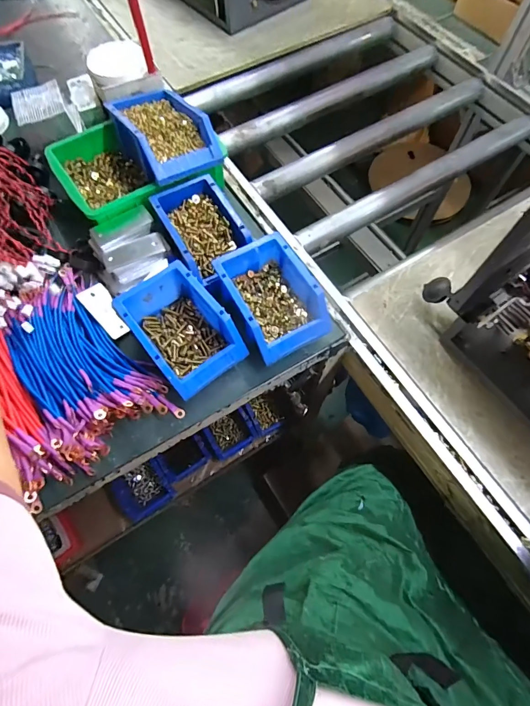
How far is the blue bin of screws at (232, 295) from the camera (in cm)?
50.1
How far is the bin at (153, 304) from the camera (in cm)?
49.9
